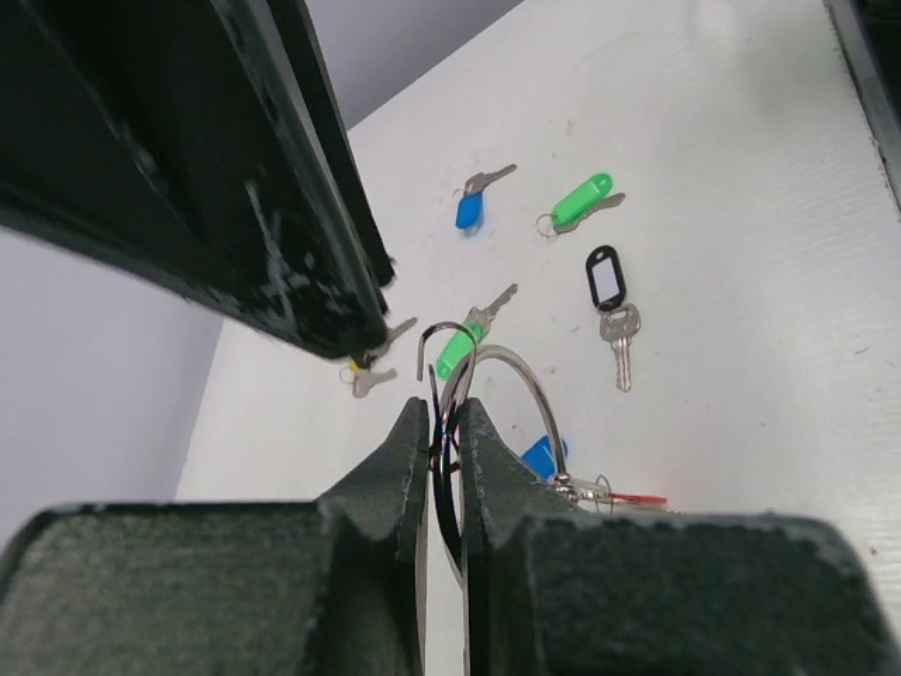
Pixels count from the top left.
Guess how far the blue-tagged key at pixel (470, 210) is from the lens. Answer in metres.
The blue-tagged key at pixel (470, 210) sits about 0.454 m away.
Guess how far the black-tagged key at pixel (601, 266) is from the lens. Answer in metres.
The black-tagged key at pixel (601, 266) sits about 0.351 m away.
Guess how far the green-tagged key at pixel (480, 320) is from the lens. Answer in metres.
The green-tagged key at pixel (480, 320) sits about 0.406 m away.
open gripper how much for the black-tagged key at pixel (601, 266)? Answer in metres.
About 0.022 m.
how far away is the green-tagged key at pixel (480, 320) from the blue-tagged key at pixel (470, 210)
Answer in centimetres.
I get 10.4 cm.
